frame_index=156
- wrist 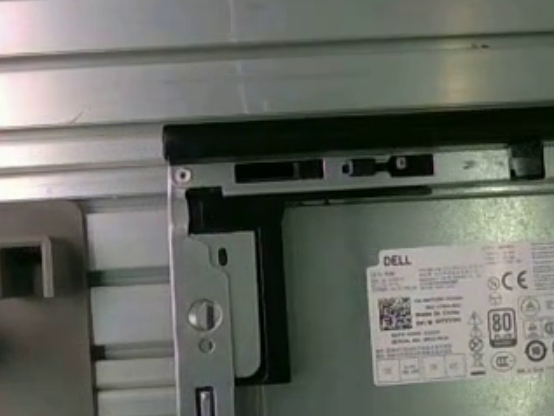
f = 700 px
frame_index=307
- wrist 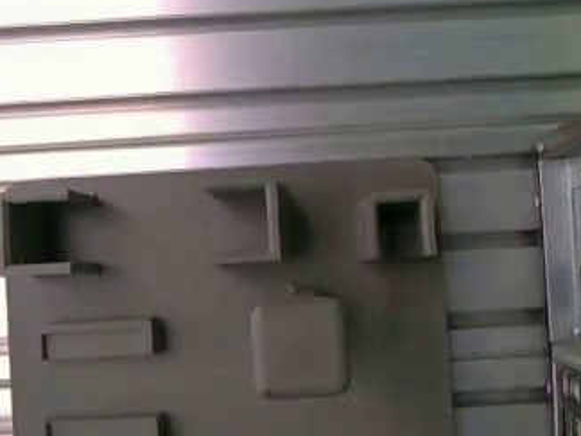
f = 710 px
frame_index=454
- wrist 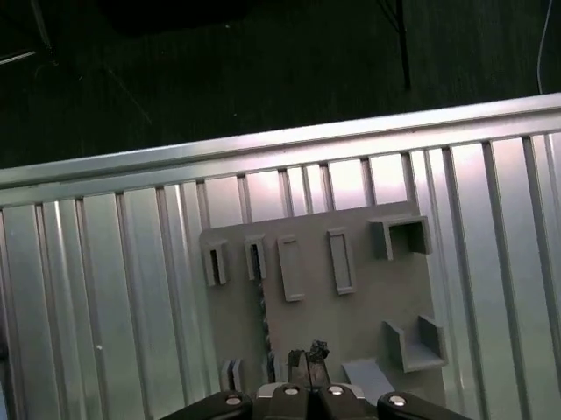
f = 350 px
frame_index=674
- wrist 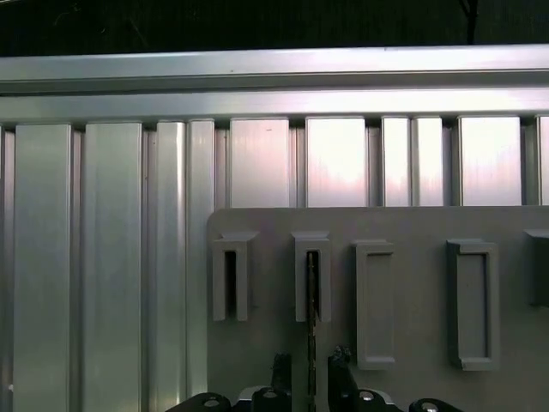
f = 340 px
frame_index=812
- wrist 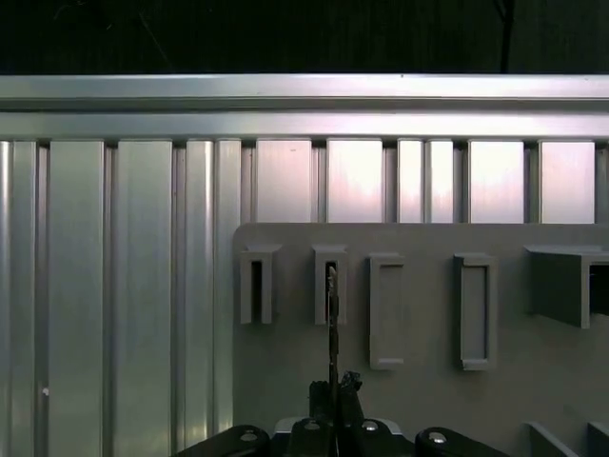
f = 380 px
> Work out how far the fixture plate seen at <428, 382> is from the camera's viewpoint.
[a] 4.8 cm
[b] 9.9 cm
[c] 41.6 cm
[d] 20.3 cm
d
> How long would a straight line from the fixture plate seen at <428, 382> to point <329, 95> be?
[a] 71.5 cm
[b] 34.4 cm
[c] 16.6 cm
c
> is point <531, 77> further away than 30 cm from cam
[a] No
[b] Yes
a
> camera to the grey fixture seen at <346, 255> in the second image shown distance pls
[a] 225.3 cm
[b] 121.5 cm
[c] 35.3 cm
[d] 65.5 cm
c
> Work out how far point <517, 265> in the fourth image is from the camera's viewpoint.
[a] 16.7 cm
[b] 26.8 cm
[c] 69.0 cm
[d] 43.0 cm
a
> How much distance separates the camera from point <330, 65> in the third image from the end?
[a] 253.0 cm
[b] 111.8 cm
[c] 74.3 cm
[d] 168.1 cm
b
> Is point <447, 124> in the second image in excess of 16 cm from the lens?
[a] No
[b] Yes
b
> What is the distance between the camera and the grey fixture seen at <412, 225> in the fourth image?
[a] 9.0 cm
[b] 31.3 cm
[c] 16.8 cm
c
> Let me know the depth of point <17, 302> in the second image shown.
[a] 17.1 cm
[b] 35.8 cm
b
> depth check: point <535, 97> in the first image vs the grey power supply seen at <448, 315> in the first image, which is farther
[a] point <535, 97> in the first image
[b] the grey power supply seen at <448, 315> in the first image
a
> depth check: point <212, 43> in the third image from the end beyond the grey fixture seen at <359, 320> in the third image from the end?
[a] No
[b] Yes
b
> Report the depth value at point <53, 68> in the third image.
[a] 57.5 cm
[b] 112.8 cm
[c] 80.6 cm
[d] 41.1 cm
b
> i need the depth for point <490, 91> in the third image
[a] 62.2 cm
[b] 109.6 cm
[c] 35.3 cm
b
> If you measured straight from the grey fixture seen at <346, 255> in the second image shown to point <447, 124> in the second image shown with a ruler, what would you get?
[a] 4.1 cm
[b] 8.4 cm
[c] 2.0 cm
b
